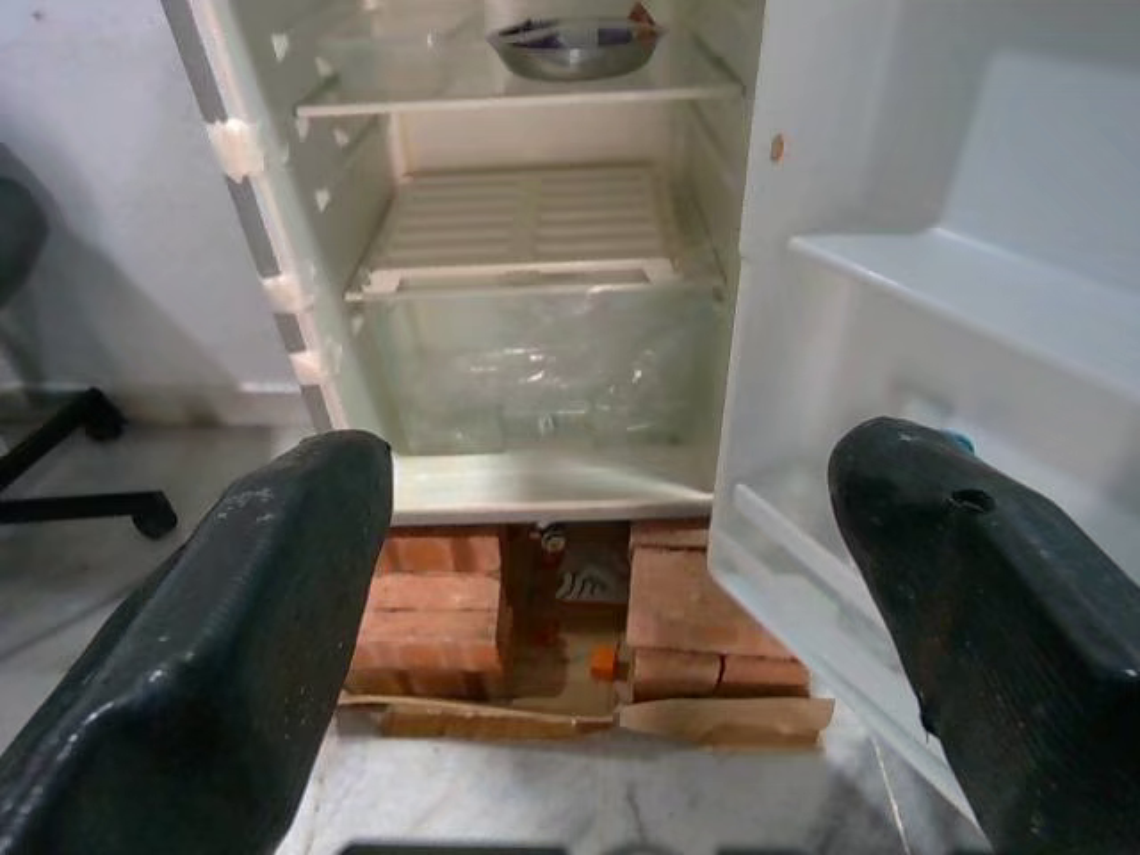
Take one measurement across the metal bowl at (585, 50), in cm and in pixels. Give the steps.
Actual size ≈ 14.2 cm
Opposite edges: (497, 50), (654, 50)
Apparent size = 654 − 497 = 157 px
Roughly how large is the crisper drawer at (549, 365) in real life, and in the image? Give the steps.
Actual size ≈ 36.0 cm
Opposite edges: (383, 371), (707, 360)
Apparent size = √((707 − 383)² + (371 − 360)²) = 324 px
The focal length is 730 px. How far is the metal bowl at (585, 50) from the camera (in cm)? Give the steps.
Depth = focal length × actual size ÷ apparent size = 730 × 14.2 ÷ 157 = 66.0 cm
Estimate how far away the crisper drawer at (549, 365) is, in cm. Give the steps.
Depth = focal length × actual size ÷ apparent size = 730 × 36.0 ÷ 324 = 81.1 cm
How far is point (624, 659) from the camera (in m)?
0.911
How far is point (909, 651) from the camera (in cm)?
8.5
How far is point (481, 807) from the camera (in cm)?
80.7
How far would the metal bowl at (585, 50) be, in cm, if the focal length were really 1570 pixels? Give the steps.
Depth = focal length × actual size ÷ apparent size = 1570 × 14.2 ÷ 157 = 142.0 cm
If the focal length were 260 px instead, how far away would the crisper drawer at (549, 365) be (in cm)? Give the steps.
Depth = focal length × actual size ÷ apparent size = 260 × 36.0 ÷ 324 = 28.9 cm
